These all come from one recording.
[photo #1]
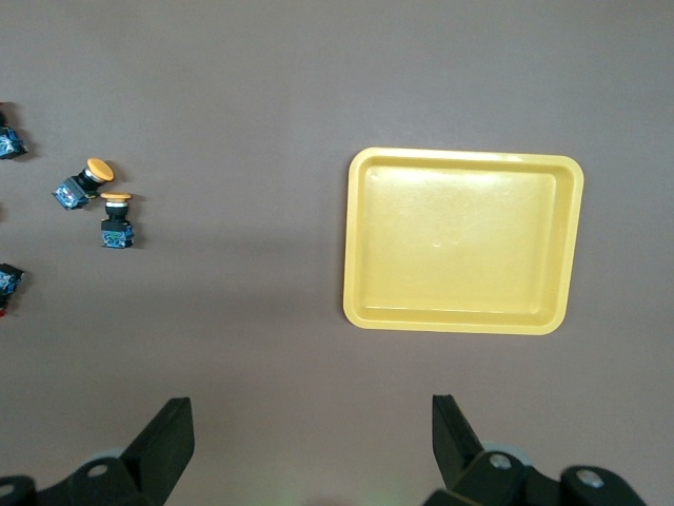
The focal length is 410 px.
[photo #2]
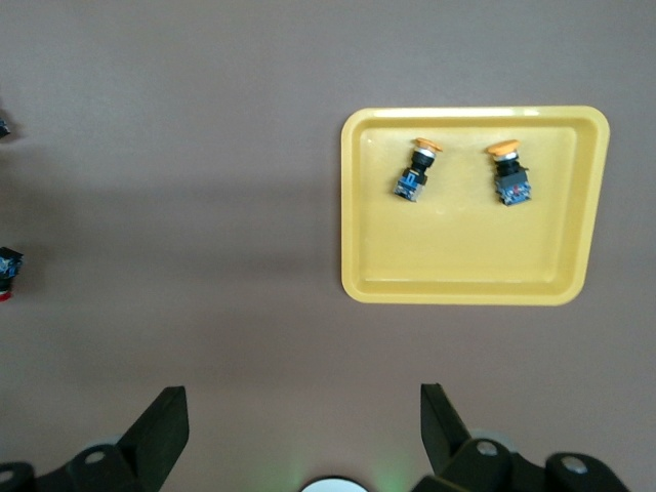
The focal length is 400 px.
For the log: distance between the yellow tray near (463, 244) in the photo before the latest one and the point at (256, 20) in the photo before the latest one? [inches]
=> 17 inches
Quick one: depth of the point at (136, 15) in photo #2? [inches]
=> Around 20 inches.
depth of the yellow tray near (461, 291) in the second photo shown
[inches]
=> It's 22 inches away.
